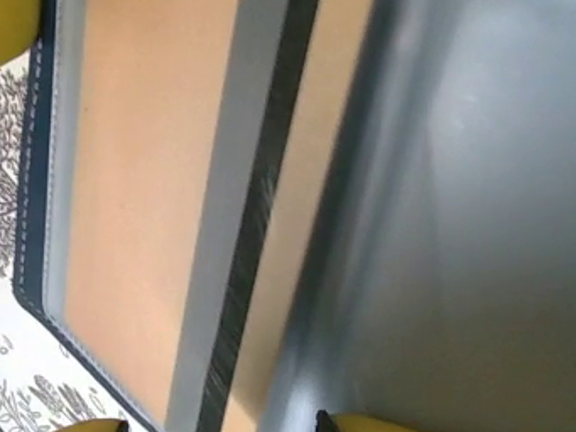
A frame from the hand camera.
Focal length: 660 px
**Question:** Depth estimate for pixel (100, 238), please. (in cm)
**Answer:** 12.2 cm

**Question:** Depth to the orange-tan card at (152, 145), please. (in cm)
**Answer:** 10.4 cm

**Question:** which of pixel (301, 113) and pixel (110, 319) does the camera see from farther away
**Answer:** pixel (110, 319)

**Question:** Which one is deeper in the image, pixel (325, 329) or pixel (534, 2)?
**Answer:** pixel (325, 329)

